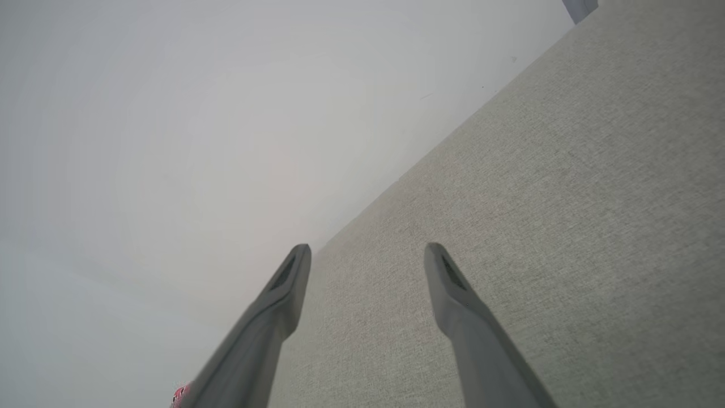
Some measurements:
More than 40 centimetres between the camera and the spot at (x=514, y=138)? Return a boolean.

false

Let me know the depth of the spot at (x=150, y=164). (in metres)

0.610 metres

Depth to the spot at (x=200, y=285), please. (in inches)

32.9 inches

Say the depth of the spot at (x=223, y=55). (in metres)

0.497 metres

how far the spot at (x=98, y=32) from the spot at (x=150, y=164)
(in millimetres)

259 millimetres

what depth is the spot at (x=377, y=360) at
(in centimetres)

24.9 centimetres

